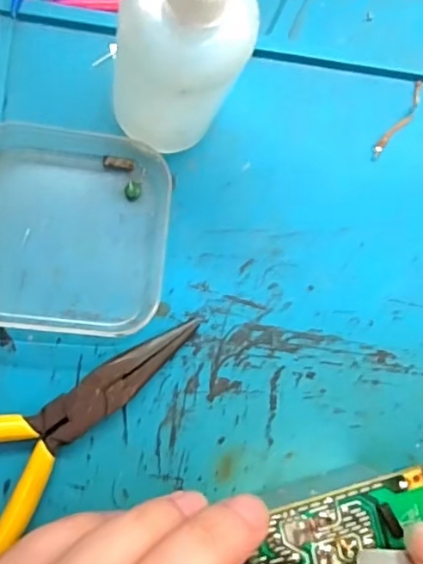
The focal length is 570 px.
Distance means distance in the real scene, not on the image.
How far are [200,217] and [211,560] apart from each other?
0.106 meters

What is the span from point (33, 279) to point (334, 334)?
104mm

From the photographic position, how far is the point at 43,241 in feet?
0.598

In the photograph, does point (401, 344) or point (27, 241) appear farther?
point (401, 344)

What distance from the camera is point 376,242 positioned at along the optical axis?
0.678ft

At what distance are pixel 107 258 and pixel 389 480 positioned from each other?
113 millimetres

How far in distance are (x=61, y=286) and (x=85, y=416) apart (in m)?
0.043

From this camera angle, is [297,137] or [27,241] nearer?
[27,241]

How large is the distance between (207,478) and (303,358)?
2.04 inches

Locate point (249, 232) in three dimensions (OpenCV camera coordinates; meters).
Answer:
(0.013, -0.017, 0.198)

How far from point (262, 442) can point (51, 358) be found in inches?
2.99

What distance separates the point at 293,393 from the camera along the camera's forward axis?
197mm

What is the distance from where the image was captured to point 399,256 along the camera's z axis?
0.208 metres

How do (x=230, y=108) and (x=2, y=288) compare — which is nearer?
(x=2, y=288)

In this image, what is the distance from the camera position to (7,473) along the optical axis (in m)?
0.177

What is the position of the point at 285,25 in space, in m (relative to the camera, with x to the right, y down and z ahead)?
(0.026, -0.090, 0.202)

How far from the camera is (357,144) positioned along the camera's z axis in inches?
8.19

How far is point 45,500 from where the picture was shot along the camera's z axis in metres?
0.176

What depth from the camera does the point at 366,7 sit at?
0.700ft

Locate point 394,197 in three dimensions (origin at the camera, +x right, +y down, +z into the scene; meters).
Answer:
(0.065, -0.030, 0.209)

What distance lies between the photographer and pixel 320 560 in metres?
0.170
